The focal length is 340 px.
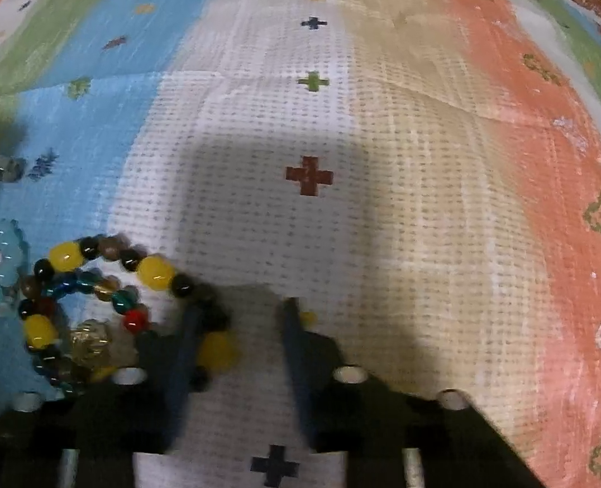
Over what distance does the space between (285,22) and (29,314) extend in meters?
0.22

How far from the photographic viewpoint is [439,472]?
52 mm

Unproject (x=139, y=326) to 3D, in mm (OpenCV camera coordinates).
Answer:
(-58, 31, 115)

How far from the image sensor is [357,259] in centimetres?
13.1

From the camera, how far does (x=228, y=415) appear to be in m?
0.11

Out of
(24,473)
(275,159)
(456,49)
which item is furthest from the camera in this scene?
(456,49)

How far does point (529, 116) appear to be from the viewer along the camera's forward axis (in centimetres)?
17.5

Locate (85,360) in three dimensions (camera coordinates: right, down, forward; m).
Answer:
(-0.080, 0.047, 0.108)

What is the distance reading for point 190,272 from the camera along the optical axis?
125mm

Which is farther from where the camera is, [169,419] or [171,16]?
[171,16]

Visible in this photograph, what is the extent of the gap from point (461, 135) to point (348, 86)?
0.07 meters

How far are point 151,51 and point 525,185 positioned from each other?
235mm

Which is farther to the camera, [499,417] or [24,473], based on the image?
[499,417]

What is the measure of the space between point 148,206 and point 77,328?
2.35 inches

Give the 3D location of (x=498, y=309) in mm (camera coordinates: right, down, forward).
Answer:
(85, 28, 126)

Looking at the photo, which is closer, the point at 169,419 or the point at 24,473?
the point at 24,473

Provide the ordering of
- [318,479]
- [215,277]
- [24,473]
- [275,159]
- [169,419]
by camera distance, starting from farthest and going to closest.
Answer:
[275,159]
[215,277]
[318,479]
[169,419]
[24,473]

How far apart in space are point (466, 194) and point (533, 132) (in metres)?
0.09

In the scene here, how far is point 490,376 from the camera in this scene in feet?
0.38

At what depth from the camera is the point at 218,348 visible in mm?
113

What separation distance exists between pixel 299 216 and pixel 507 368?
109mm

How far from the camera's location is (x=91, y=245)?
123 millimetres

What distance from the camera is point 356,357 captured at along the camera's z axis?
0.382 feet
